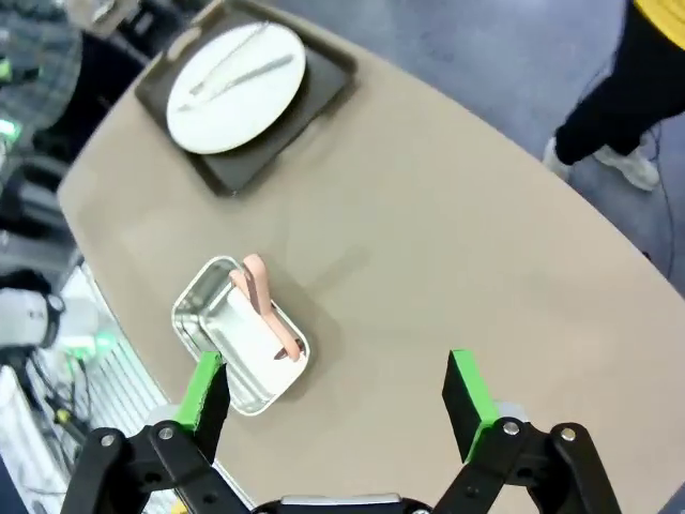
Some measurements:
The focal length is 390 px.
**What is the range offset of the spot at x=102, y=23 behind the spot at x=299, y=243, in centimetres? A rough figure will do.**
65 centimeters

**From this vantage point, how far off is the spot at x=242, y=62, in centimetres? A rough figure will do.**
58 centimeters

**Of the spot at x=146, y=313 and the spot at x=107, y=367, which one is farther from the camera?**
the spot at x=107, y=367

